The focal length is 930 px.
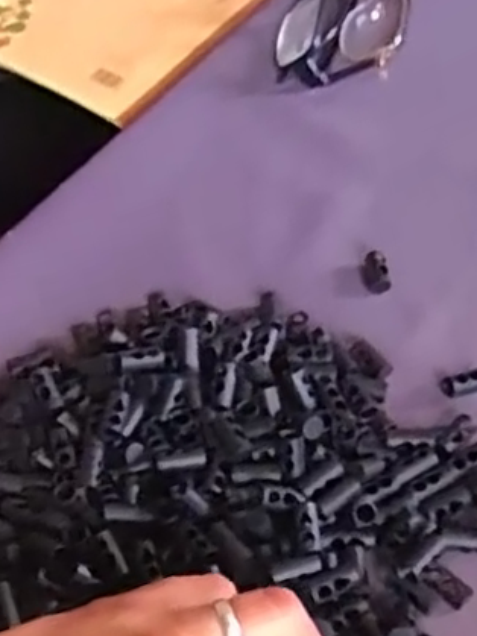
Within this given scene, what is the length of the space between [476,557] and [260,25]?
0.335 metres

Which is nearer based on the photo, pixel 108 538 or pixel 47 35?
pixel 108 538

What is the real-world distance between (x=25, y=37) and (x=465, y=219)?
29.0 centimetres

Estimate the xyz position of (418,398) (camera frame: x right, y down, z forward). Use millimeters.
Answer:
(72, 33, 380)

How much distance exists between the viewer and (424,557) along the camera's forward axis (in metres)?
0.316

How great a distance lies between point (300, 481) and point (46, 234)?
183mm

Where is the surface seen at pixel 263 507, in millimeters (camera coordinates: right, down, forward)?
(9, 67, 325)

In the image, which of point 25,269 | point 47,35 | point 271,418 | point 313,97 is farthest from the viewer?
point 47,35

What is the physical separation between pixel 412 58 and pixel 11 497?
12.56 inches

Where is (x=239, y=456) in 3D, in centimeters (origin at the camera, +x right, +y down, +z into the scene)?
(0.0, 5.1, 34.0)

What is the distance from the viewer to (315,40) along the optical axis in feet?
1.679

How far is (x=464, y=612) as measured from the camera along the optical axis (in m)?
0.317

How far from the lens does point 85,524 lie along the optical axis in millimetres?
324

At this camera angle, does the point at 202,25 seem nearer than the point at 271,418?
No

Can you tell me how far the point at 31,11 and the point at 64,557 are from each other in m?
0.380

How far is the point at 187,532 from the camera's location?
0.323m

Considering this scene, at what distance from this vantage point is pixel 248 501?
0.330 meters

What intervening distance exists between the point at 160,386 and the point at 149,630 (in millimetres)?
130

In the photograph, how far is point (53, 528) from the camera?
1.053 feet

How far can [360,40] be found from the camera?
52.2cm

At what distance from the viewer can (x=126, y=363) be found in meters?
0.360

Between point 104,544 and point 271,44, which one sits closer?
point 104,544

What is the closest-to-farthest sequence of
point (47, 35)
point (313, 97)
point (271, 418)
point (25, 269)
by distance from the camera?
1. point (271, 418)
2. point (25, 269)
3. point (313, 97)
4. point (47, 35)
